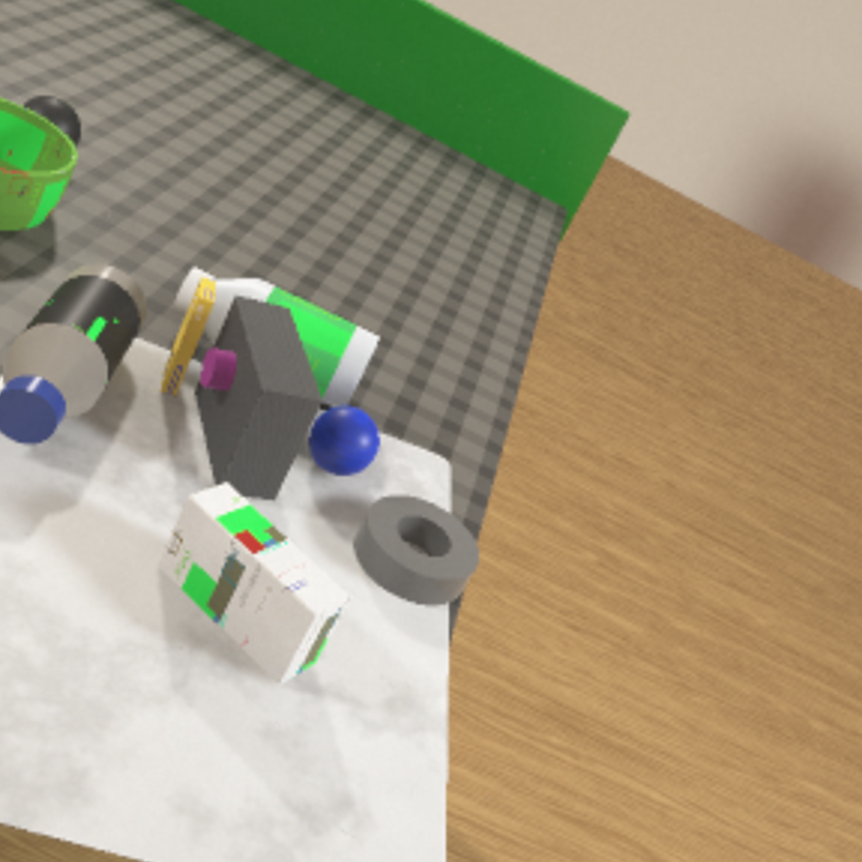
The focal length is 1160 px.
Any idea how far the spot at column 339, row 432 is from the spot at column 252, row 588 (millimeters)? 146
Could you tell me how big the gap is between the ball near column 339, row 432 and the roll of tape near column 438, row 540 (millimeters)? 26
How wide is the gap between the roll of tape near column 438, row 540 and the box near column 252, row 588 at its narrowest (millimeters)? 72
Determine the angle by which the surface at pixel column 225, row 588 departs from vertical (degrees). 0
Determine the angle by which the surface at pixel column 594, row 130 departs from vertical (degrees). 0
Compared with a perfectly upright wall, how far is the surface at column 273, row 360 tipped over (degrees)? 89
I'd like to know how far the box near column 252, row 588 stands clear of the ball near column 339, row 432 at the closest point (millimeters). 103
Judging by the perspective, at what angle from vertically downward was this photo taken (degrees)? 61
